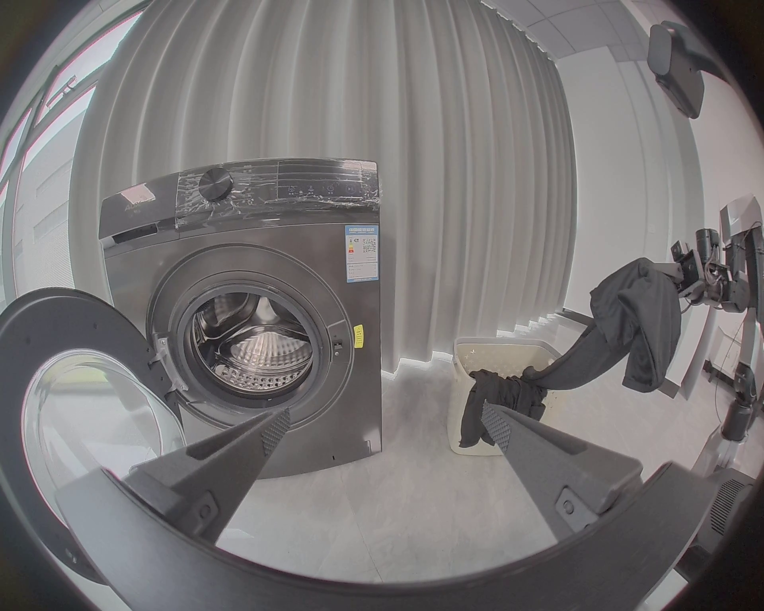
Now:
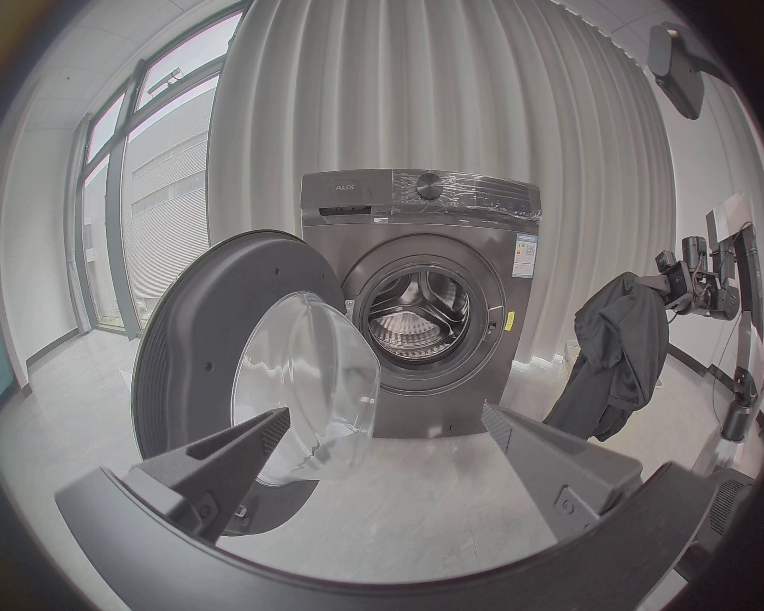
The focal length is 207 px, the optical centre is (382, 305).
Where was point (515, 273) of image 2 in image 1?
[351, 278]
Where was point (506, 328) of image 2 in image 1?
[357, 346]
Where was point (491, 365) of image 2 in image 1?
[352, 389]
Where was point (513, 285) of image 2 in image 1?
[353, 293]
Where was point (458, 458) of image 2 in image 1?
[351, 489]
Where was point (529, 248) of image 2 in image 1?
[367, 243]
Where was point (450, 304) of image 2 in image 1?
hidden
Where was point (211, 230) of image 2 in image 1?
[72, 262]
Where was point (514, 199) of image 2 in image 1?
[335, 182]
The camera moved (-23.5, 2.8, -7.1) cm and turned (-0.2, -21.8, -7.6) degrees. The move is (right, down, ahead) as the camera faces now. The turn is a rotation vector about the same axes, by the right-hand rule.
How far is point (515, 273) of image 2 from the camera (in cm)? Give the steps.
In image 1: (351, 278)
Lens distortion: too large to triangulate
Depth by eye ≈ 46.1 cm
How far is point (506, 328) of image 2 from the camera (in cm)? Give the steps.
In image 1: (357, 346)
Lens distortion: too large to triangulate
Depth by eye ≈ 51.0 cm
